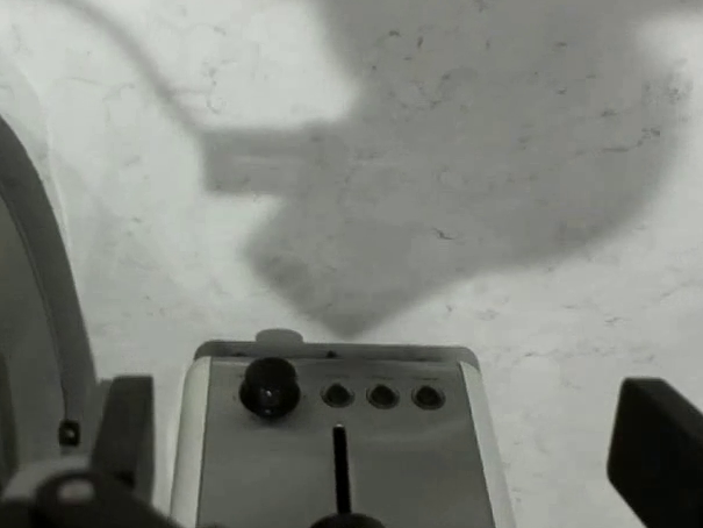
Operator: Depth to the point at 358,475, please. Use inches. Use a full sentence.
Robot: From the lens, the point at 358,475 is about 15.2 in away.
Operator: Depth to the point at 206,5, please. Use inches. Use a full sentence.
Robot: From the lens, the point at 206,5 is about 13.3 in away.
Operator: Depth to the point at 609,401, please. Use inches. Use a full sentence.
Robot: From the lens, the point at 609,401 is about 20.1 in away.
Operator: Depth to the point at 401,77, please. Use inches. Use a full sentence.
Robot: From the lens, the point at 401,77 is about 14.5 in away.
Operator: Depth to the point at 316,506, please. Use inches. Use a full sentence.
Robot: From the lens, the point at 316,506 is about 14.7 in away.
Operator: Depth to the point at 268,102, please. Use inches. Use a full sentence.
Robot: From the lens, the point at 268,102 is about 14.5 in away.
